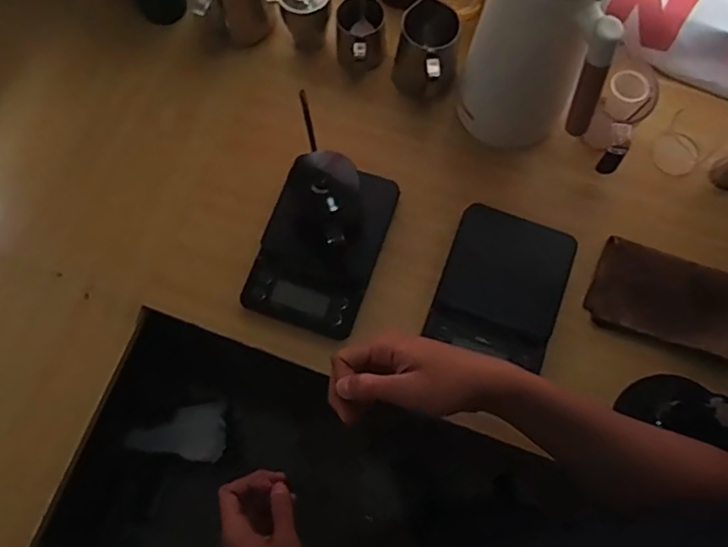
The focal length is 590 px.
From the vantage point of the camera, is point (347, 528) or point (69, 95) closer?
point (69, 95)

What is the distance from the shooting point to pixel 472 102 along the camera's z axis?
686mm

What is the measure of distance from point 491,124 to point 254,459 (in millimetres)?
1128

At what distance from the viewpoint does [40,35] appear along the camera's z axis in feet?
2.571

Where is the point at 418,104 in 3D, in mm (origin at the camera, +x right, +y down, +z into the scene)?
(69, -213, 742)

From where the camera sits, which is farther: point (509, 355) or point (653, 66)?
point (653, 66)

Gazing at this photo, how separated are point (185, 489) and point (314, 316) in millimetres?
1068

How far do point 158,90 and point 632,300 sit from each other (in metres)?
0.627

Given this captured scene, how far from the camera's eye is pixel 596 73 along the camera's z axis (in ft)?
1.739

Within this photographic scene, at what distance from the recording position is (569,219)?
69.0cm

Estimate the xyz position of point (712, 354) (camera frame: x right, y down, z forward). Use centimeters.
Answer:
(36.6, 8.5, 61.9)

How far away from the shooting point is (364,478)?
1.501 metres

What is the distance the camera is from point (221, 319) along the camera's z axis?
66.0 centimetres

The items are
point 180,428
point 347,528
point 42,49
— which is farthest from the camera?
point 347,528

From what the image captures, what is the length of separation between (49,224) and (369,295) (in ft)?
1.293

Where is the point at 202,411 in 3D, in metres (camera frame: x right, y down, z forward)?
(-0.256, 0.219, 0.927)

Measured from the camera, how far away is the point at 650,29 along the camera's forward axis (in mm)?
728

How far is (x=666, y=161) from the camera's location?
27.91 inches

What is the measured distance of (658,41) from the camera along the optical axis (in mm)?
735

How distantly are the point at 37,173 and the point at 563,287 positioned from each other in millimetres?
645

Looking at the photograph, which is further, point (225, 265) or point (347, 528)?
point (347, 528)

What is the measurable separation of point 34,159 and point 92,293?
20.2 centimetres

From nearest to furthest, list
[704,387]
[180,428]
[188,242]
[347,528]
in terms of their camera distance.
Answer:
[704,387] < [188,242] < [180,428] < [347,528]
